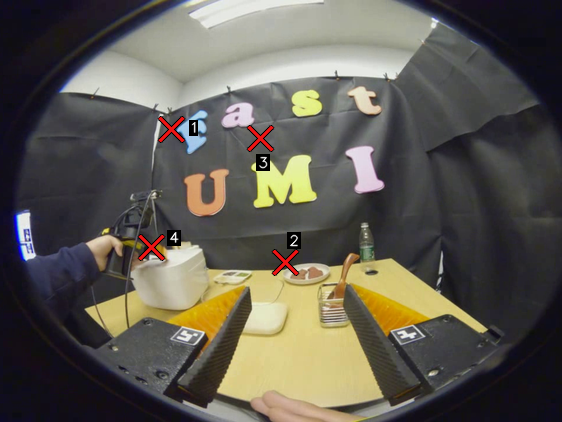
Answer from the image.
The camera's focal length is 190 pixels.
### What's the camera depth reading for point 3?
Approx. 41.3 inches

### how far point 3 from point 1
Approx. 29.3 inches

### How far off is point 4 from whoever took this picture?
Approx. 14.1 inches

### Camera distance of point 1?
Approx. 43.8 inches

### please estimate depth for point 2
Approx. 39.2 inches

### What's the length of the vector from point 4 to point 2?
Approx. 29.7 inches

